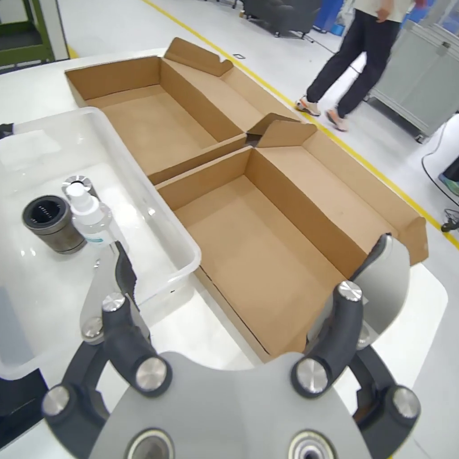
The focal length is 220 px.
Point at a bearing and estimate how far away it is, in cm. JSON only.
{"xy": [51, 224], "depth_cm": 24.2}
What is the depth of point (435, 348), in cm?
97.7
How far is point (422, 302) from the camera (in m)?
0.394
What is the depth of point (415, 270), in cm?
42.6
